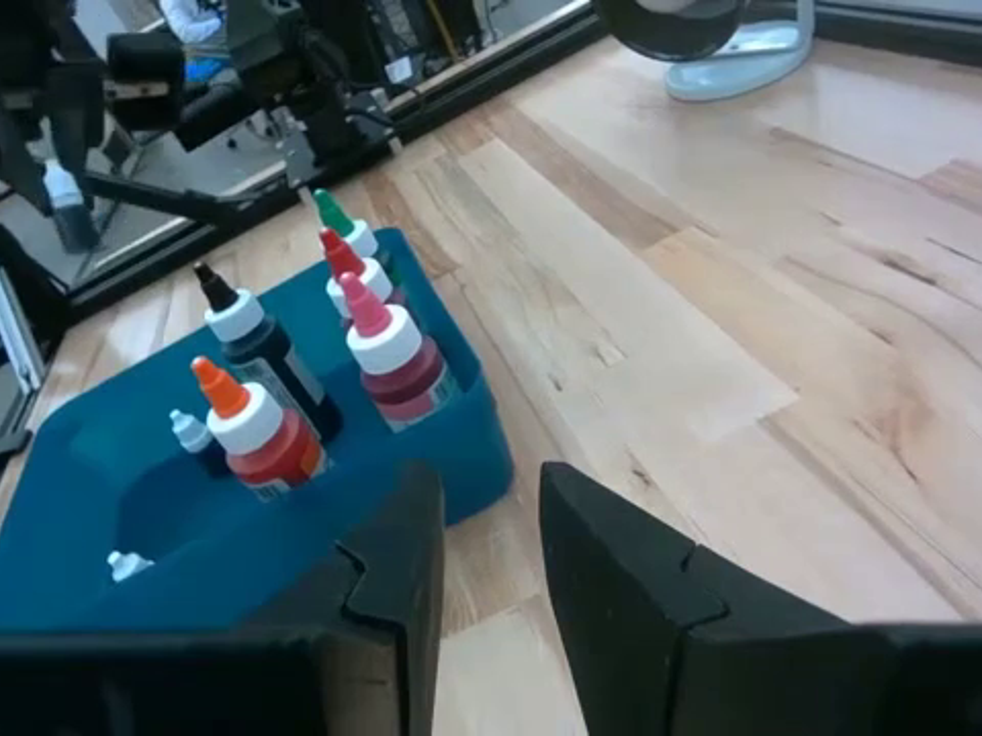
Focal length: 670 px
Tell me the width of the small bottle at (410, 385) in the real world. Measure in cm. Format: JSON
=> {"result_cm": 2.6}
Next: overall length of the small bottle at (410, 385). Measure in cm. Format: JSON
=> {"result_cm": 6.1}
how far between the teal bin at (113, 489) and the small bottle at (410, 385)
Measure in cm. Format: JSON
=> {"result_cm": 25.7}
